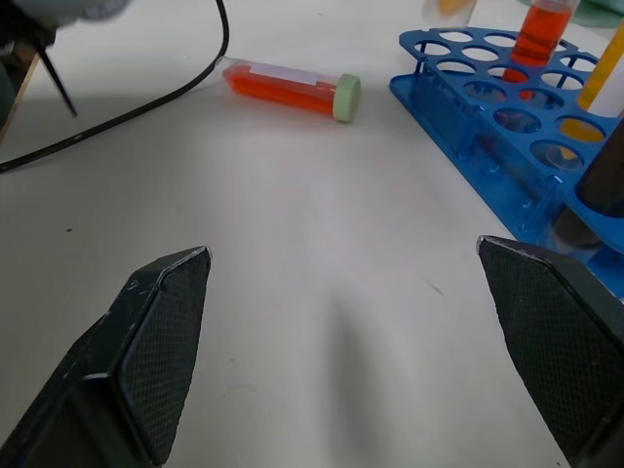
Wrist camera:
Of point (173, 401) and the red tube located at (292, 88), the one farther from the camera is the red tube located at (292, 88).
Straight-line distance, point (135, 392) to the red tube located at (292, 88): 26.3 centimetres.
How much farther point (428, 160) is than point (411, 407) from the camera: 11.7 centimetres.
